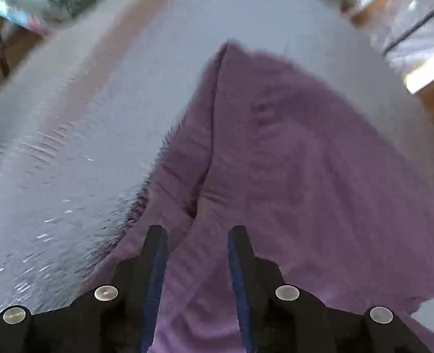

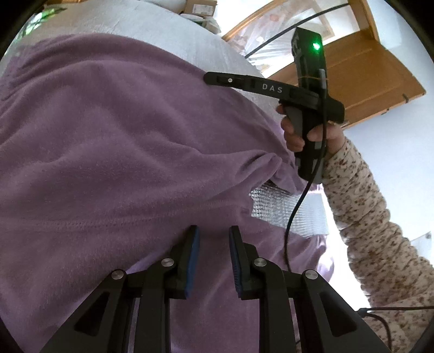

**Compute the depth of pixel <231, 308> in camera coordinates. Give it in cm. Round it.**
11

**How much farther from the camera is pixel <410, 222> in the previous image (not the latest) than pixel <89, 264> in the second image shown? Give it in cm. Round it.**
27

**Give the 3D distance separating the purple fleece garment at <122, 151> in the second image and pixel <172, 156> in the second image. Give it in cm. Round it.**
4

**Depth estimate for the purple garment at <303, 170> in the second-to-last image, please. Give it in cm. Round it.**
24

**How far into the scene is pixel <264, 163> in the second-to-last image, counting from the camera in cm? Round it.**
22

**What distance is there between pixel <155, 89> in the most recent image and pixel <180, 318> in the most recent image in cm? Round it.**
18

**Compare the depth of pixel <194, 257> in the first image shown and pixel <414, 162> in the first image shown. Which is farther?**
pixel <414, 162> in the first image shown

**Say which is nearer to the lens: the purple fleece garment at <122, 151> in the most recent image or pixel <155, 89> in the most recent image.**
purple fleece garment at <122, 151> in the most recent image

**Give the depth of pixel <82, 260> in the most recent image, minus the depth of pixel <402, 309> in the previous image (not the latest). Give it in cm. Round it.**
-20

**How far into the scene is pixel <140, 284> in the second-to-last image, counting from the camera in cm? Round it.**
8

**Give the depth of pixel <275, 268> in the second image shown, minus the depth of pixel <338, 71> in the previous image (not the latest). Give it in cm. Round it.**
-31

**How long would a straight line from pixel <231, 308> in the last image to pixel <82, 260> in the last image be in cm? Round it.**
12

